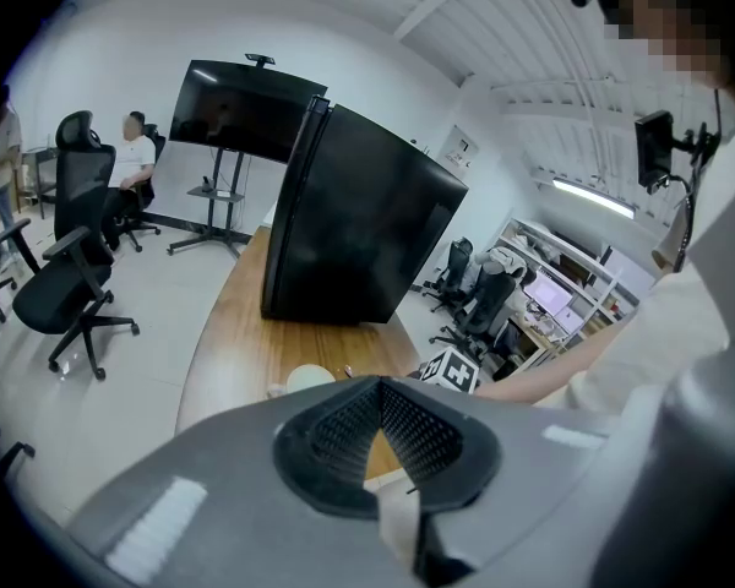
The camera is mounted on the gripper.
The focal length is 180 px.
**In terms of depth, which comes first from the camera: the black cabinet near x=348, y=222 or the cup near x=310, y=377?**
The cup is closer.

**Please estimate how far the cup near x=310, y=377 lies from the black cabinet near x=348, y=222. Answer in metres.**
0.297 m or so.

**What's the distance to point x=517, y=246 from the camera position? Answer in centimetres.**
249.4 cm or so.

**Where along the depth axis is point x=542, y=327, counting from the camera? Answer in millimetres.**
1506 mm, roughly.

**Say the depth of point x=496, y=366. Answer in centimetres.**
Estimated at 198.7 cm.

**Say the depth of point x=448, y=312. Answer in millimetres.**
2660 mm from the camera.

